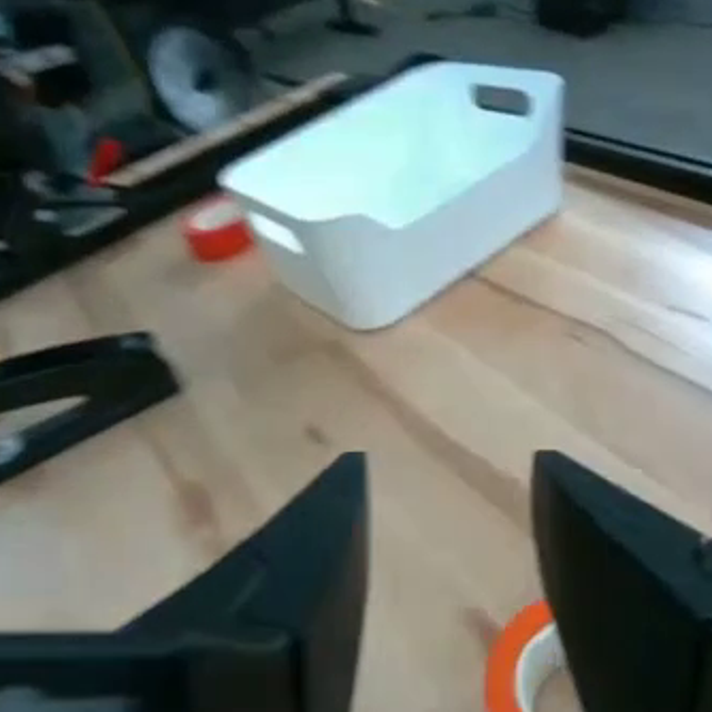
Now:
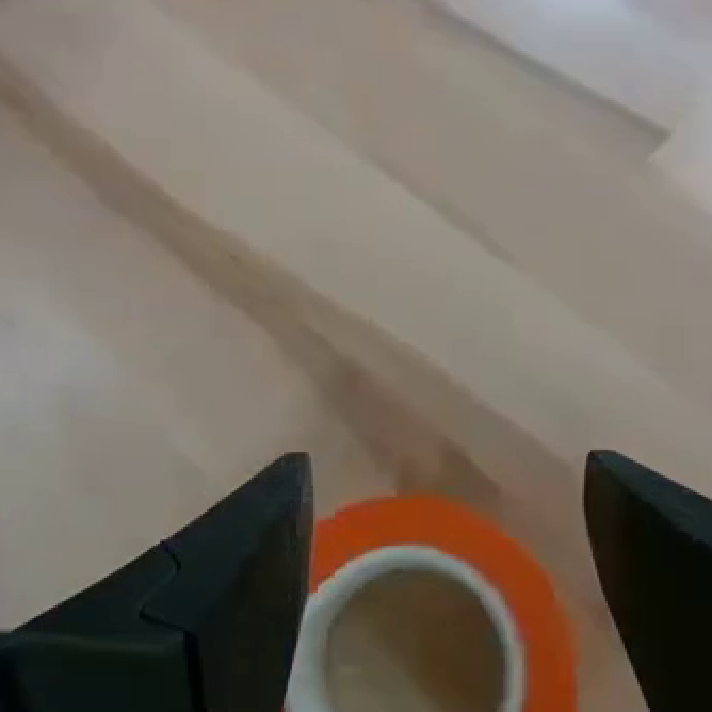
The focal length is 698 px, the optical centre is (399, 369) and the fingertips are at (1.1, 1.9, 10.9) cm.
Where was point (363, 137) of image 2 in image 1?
[577, 416]
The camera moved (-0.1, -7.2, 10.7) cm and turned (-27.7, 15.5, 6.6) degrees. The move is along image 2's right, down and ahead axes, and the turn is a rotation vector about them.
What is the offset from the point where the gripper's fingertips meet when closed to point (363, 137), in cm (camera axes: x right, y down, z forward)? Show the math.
Same point in image 1: (577, 416)
Lens distortion: small
Corrected for the turn = (577, 416) rotated by (27.7, -15.5, -6.6) degrees = (372, 52)
Parallax in y = 52 - 137 = -85 px
Pixels from centre = 52 - 369 = -317 px
Depth = (focal length * move down - pixels from centre * move ahead) / parallax = (698 * (-7.2) - (-317) * 10.7) / (-85) = (-5025.6 - (-3391.9)) / (-85) = -1633.7 / (-85) = 19.2 cm
Right of the camera = (x - centre x) * depth / focal length = (363 - 399) * 19.2 / 698 = -1.0 cm
Down from the camera = (y - centre y) * depth / focal length = (137 - 369) * 19.2 / 698 = -6.4 cm
Offset = (right, down, depth) - fingertips = (-1.0, -6.4, 19.2) - (1.1, 1.9, 10.9) = (-2.1, -8.3, 8.3) cm
Would closing now pinch that exact spot? no
